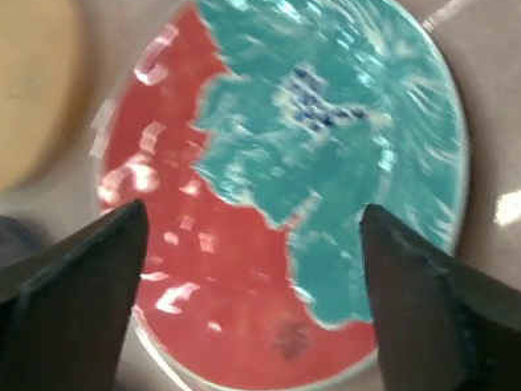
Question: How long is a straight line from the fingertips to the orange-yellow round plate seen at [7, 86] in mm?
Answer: Around 374 mm to the orange-yellow round plate seen at [7, 86].

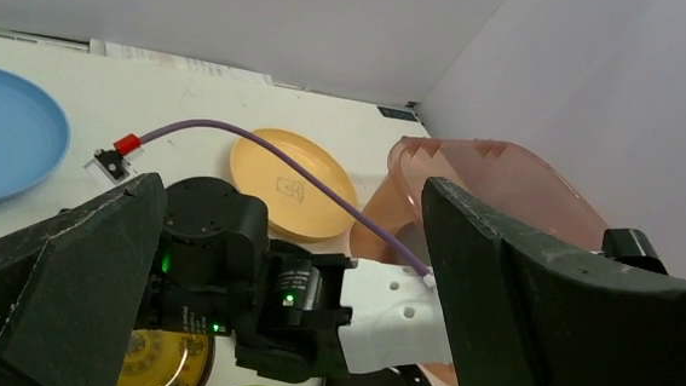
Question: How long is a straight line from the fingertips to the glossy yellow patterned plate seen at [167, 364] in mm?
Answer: Around 359 mm to the glossy yellow patterned plate seen at [167, 364].

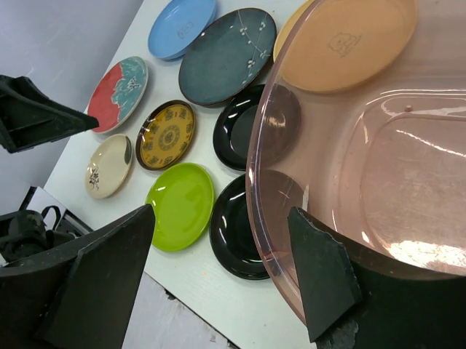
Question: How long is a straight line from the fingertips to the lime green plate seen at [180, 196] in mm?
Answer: Around 351 mm to the lime green plate seen at [180, 196].

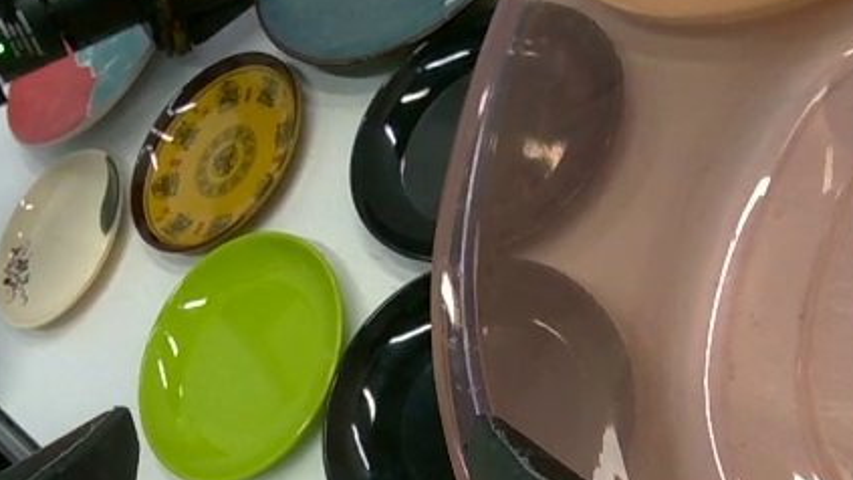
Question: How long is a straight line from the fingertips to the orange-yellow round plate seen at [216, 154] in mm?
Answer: Around 430 mm to the orange-yellow round plate seen at [216, 154].

